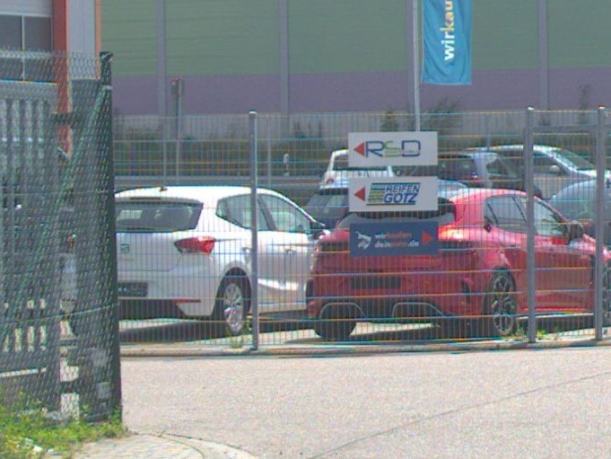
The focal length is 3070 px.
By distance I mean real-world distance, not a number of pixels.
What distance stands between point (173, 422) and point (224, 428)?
2.05ft

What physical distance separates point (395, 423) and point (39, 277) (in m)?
2.34

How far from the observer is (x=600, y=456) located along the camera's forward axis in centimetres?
1577

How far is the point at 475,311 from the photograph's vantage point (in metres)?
27.6

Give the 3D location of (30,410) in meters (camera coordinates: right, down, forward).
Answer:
(-1.41, 0.92, 15.82)

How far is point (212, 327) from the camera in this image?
30090mm

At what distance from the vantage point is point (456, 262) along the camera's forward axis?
2775 centimetres

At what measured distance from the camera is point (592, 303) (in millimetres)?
29710

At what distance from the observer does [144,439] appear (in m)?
16.7

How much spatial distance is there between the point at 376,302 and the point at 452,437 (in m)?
10.9

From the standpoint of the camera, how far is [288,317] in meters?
27.3

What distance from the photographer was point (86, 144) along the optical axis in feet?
56.2

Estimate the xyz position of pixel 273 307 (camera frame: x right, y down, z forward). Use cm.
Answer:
(-31, 75, 2968)

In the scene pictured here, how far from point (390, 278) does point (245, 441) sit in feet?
36.2

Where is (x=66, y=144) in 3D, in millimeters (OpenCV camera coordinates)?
(-1335, -472, 17267)

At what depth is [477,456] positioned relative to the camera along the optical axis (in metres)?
15.8

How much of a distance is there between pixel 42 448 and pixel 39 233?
236 centimetres

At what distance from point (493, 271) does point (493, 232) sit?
0.35 metres
